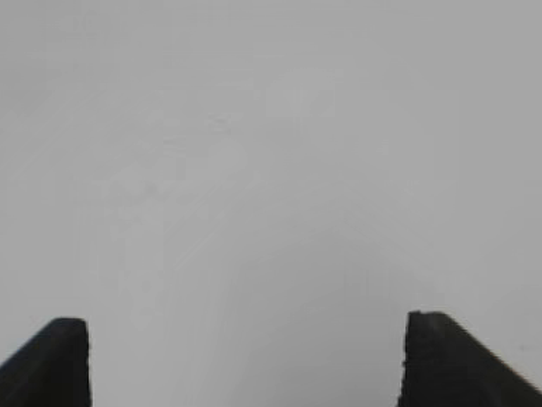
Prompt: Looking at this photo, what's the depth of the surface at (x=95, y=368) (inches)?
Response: 14.6 in

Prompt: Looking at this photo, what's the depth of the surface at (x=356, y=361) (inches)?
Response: 14.8 in

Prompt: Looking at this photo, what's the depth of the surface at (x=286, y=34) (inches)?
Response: 21.5 in

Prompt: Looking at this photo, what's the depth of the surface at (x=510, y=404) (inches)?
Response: 3.4 in

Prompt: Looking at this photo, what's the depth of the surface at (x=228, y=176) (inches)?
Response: 17.9 in

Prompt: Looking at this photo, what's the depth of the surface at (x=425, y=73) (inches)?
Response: 20.5 in

